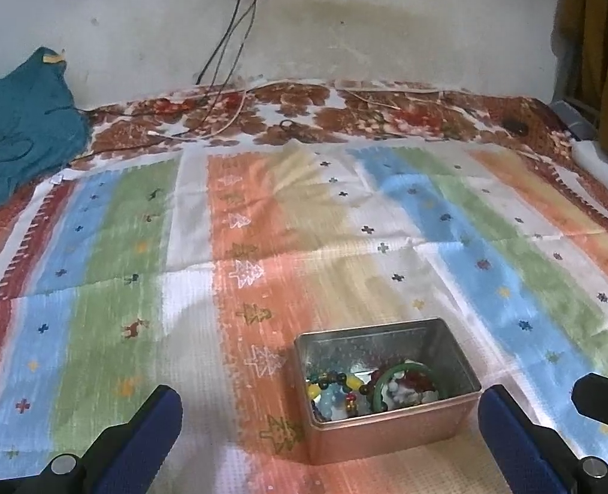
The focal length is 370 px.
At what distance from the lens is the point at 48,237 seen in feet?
1.72

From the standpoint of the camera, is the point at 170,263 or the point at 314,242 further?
the point at 314,242

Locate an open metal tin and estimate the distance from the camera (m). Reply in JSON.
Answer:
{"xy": [386, 435], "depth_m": 0.252}

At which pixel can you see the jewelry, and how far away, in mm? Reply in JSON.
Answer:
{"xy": [371, 387], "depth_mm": 324}

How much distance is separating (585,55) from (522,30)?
0.834ft

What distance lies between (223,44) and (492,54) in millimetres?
926

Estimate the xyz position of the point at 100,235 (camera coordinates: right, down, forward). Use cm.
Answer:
(-32.4, -2.6, 52.3)

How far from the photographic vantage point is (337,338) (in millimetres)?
313

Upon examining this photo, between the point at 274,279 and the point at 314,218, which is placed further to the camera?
the point at 314,218

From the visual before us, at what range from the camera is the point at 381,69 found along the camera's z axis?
3.593 feet

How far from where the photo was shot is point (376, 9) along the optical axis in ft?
3.17

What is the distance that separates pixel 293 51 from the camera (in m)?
1.02

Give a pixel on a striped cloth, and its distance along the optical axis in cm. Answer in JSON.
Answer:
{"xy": [263, 229], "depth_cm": 54.8}

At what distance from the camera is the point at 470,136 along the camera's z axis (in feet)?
3.21

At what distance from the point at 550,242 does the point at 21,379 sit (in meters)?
0.82

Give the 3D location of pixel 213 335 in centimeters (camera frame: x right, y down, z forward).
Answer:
(-9.7, 9.2, 37.3)

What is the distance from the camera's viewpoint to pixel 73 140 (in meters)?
0.79

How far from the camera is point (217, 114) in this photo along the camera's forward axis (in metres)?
0.95

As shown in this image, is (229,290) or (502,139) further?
(502,139)

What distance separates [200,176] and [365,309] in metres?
0.42
